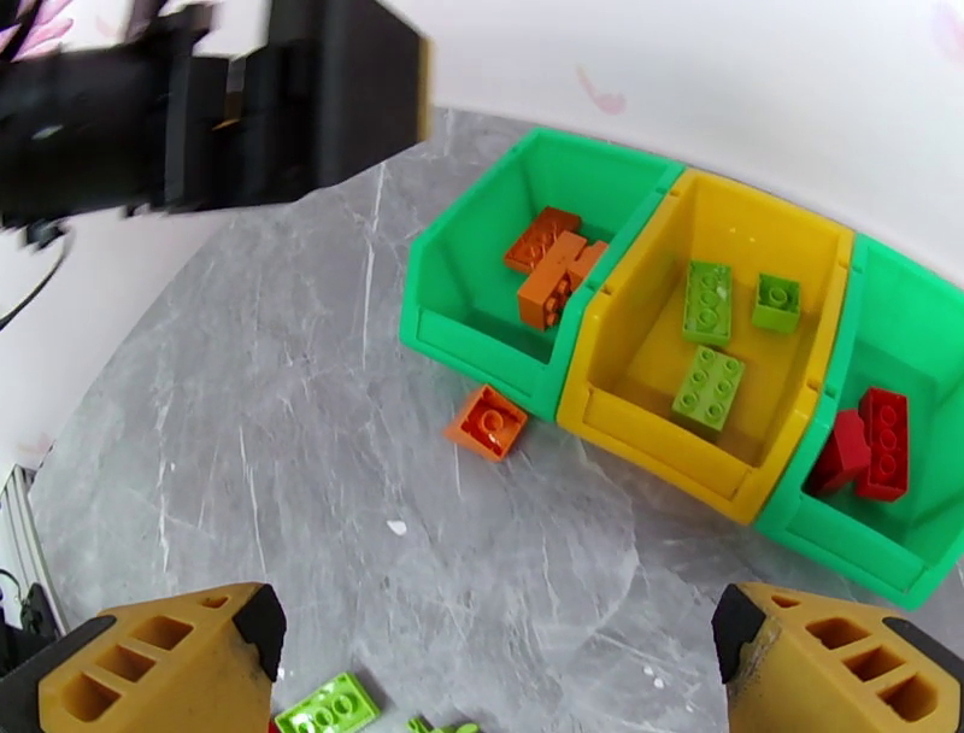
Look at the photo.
Of the orange lego at <489, 423> and the yellow bin at <630, 359>, the object with the smaller distance to the gripper's fingertips is the orange lego.
compared to the yellow bin at <630, 359>, the red lego at <881, 408> is more to the right in this shot.
